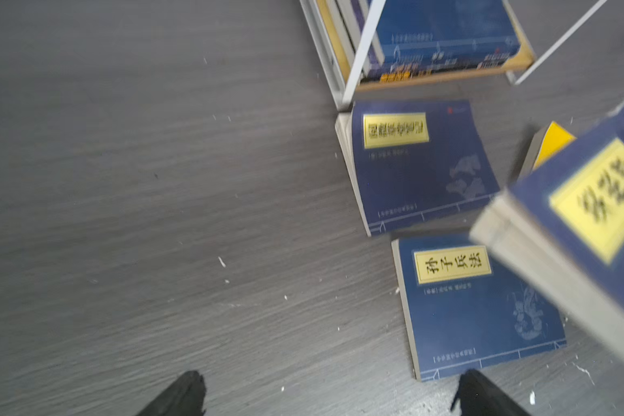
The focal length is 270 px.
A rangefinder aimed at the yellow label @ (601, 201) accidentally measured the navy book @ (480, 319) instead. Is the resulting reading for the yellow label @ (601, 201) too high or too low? too high
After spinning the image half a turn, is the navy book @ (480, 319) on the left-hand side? yes
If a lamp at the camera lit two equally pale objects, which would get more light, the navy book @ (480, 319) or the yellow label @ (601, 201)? the yellow label
